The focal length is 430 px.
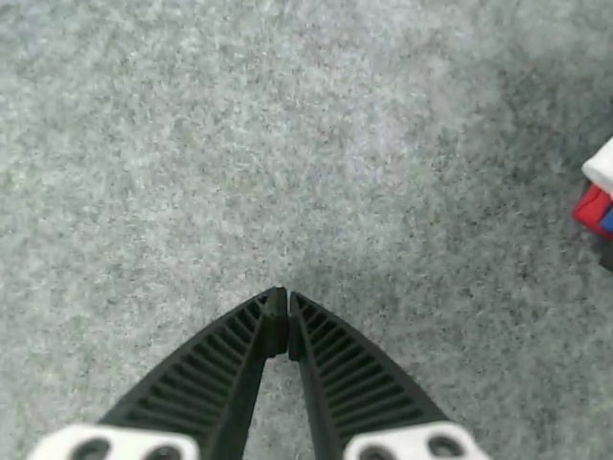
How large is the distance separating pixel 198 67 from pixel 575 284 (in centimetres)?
14.4

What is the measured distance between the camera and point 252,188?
14.3 cm

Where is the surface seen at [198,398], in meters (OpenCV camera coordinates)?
(-0.023, 0.033, 0.085)

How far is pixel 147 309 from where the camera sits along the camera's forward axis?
5.44 inches

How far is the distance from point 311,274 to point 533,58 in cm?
10.5

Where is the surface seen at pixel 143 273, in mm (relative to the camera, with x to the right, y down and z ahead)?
(-56, 14, 139)

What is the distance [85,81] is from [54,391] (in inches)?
3.96

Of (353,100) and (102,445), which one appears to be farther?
(353,100)

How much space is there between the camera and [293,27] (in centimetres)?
14.8

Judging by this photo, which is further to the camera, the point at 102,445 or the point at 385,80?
the point at 385,80

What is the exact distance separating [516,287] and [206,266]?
10.1 cm

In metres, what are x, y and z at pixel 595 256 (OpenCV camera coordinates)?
(0.092, 0.008, 0.142)

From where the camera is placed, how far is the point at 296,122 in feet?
0.476

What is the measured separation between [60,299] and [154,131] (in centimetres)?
6.2

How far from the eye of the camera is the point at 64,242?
140 mm

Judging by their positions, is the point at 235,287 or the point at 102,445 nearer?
the point at 102,445

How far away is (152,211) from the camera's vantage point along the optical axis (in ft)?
0.463

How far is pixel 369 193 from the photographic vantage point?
14.3 cm

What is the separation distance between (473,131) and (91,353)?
0.470ft

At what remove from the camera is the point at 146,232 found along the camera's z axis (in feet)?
0.461

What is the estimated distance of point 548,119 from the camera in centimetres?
14.6
